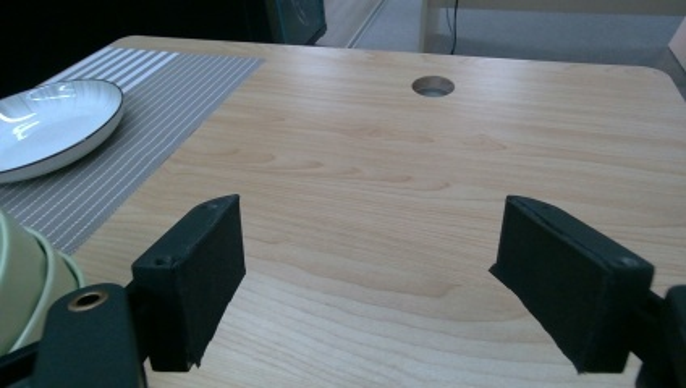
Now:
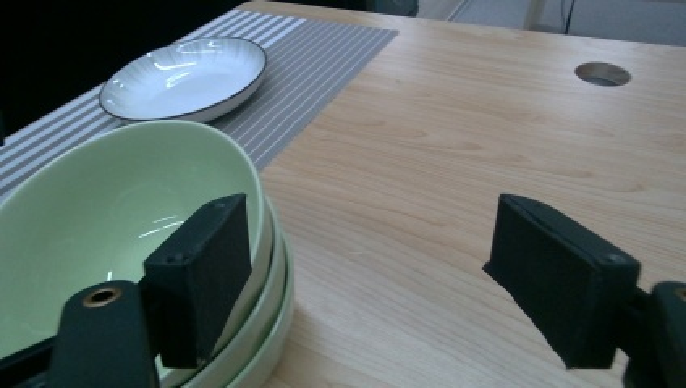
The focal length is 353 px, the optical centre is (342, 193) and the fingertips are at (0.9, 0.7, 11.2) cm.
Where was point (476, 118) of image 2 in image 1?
[322, 137]
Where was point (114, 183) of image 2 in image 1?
out of view
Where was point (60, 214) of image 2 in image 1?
out of view
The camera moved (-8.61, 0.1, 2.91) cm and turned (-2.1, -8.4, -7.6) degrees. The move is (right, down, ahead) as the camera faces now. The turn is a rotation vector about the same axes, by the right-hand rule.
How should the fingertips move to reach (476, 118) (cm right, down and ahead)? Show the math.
Match in image 1: (322, 137)
Lens distortion: small
Without the rotation = (322, 137) rotated by (2.1, 8.4, 7.6) degrees = (382, 125)
Parallax in x = 382 − 476 = -94 px
Pixels from centre = 382 − 342 = 40 px
Depth = (focal length × move right − pixels from centre × move ahead) ÷ parallax = (353 × (-8.61) − 40 × 2.91) ÷ (-94) = (-3039.33 − 116.4) ÷ (-94) = -3155.73 ÷ (-94) = 33.6 cm
Right of the camera ≈ 12.9 cm
Down from the camera ≈ -7.2 cm
From the fingertips = (right, down, depth) − fingertips = (12.9, -7.2, 33.6) − (0.9, 0.7, 11.2) = (12.0, -7.9, 22.4) cm
Is that point where the fingertips would close? no
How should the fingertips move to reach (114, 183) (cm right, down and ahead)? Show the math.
Match in image 1: out of view, so can't triangulate
Depth by eye ≈ 17.1 cm
Right of the camera ≈ -11.2 cm
Down from the camera ≈ -0.5 cm
From the fingertips = (right, down, depth) − fingertips = (-11.2, -0.5, 17.1) − (0.9, 0.7, 11.2) = (-12.1, -1.2, 5.9) cm
Is that point where the fingertips would close? no
